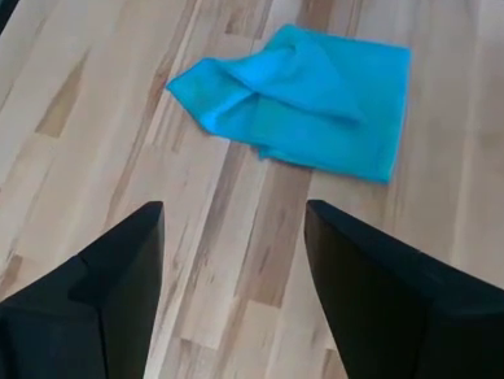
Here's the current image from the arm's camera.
> From the camera, how far is the teal cloth at (x=302, y=100)?
A. 42.1 centimetres B. 25.8 centimetres C. 15.9 centimetres
A
> How far to the side of the end effector does the teal cloth at (x=302, y=100) lie?
A. left: 9.1 centimetres B. right: 9.1 centimetres
B
